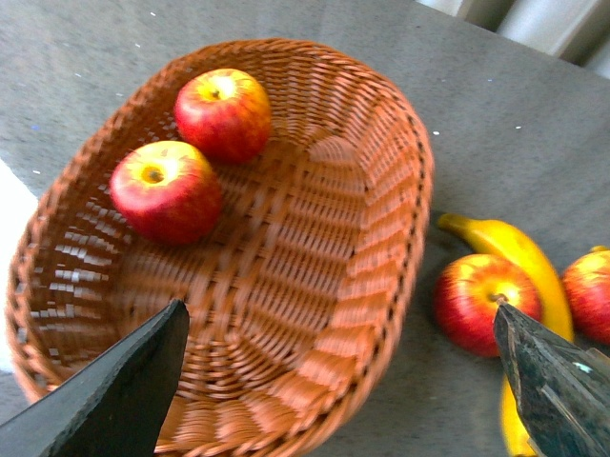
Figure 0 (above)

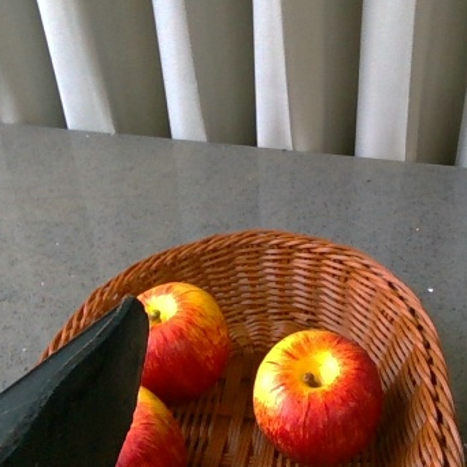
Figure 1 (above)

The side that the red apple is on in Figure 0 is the left.
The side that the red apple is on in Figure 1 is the right.
